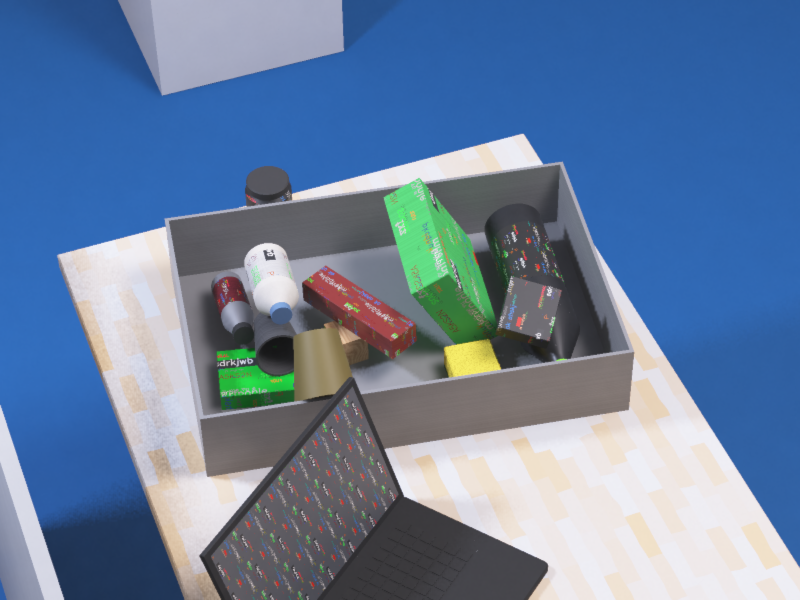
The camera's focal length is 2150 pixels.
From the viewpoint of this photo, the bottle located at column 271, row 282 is 3.0 metres away.
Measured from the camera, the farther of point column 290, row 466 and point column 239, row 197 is point column 239, row 197.
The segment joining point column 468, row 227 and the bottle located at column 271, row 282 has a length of 0.4 metres.
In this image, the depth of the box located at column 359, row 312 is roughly 3.1 metres.
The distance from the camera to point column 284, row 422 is 2.9 metres.
